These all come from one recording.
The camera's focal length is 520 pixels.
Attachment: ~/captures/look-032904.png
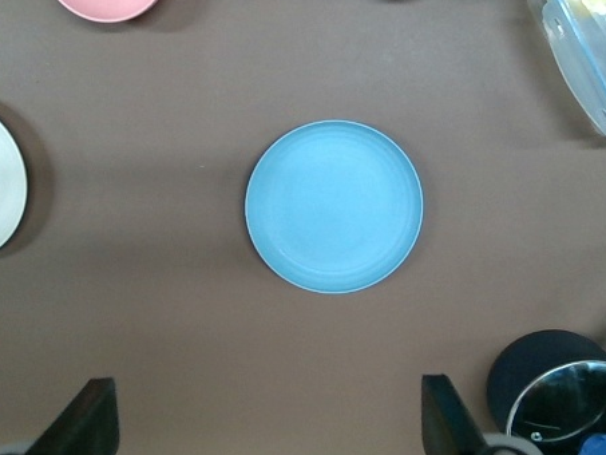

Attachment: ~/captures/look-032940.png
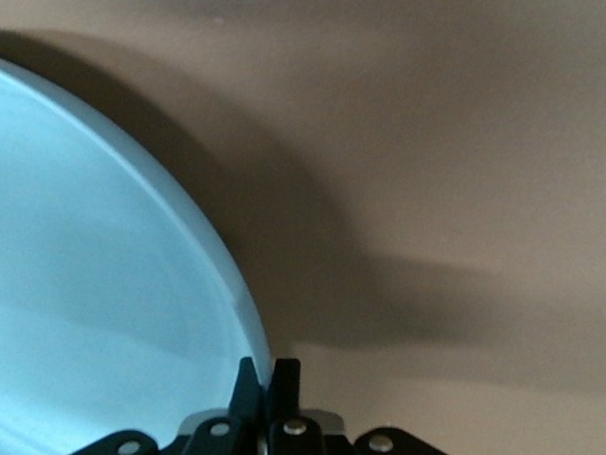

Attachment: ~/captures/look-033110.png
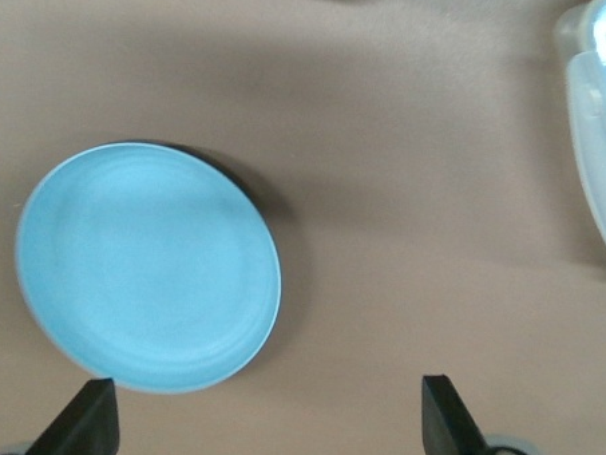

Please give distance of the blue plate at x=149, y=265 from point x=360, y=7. About 24.1 cm.
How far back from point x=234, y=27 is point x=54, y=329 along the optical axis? About 7.9 cm.
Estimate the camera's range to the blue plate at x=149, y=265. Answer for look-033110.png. About 39.7 cm.
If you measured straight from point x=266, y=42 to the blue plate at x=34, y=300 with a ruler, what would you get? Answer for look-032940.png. About 12.7 cm.
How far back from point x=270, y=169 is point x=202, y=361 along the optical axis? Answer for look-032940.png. About 3.0 cm.
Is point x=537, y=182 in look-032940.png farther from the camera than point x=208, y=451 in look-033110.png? No.
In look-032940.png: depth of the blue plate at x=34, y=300 About 18.5 cm.
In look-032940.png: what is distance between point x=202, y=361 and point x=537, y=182 About 11.8 cm.
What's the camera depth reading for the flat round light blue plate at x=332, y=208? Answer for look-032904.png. About 60.0 cm.
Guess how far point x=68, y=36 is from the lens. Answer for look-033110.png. About 34.9 cm.
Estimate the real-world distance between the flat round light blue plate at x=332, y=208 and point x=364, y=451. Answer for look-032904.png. About 32.3 cm.
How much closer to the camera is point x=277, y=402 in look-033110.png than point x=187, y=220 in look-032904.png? 18.0 cm.
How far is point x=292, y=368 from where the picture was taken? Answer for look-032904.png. About 65.3 cm.
